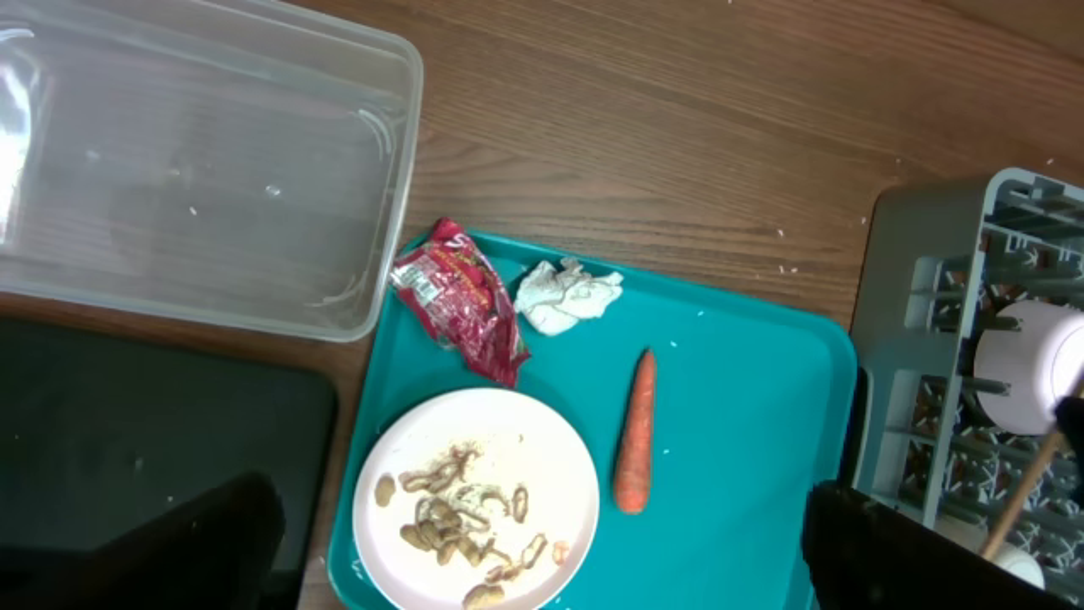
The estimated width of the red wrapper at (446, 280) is 2.6 in.
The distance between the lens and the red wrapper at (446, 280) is 16.0 in.
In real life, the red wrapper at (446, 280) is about 4.7 in long.
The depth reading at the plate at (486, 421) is 16.8 in.
